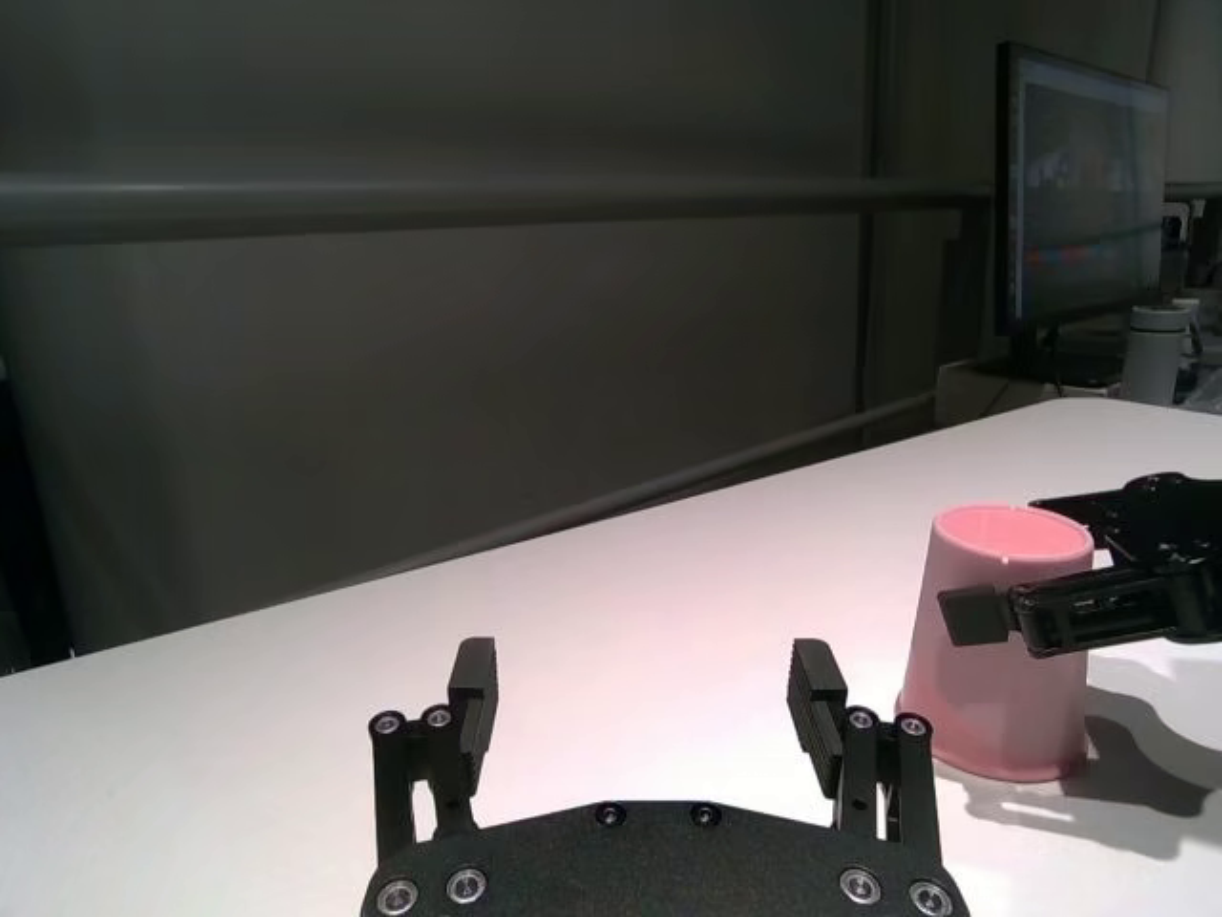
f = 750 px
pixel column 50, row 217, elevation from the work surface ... 21.5 cm
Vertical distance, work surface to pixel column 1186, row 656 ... 0.0 cm
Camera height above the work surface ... 19.6 cm
